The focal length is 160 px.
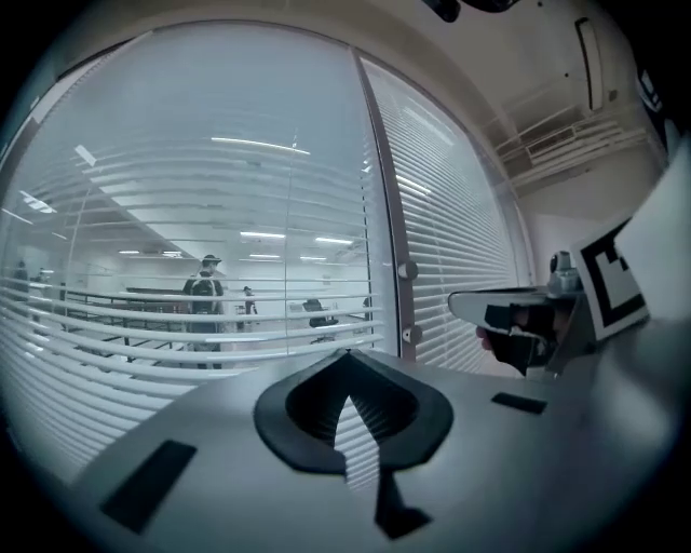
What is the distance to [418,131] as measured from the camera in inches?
15.68

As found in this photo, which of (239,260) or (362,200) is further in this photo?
(362,200)

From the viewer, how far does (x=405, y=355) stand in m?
0.23

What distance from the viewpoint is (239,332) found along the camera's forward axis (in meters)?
0.16

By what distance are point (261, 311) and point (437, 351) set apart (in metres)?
0.33

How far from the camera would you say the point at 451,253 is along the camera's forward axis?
356 mm

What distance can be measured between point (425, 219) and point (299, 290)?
11.61 inches

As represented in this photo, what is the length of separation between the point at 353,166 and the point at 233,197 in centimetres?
20.2

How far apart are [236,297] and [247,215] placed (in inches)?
4.04

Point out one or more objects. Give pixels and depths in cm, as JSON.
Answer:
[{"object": "person", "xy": [203, 293], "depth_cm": 15.0}]

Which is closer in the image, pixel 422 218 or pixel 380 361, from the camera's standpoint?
pixel 380 361

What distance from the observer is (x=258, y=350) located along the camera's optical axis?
169 mm

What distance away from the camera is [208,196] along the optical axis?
0.16 metres

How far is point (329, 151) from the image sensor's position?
0.796 ft

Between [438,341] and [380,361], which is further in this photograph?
[438,341]

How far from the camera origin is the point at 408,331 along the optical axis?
0.773ft

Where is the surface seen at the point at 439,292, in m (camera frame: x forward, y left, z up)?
(0.311, -0.194, -0.035)

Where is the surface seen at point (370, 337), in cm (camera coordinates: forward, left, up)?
(23.0, -3.6, -9.1)
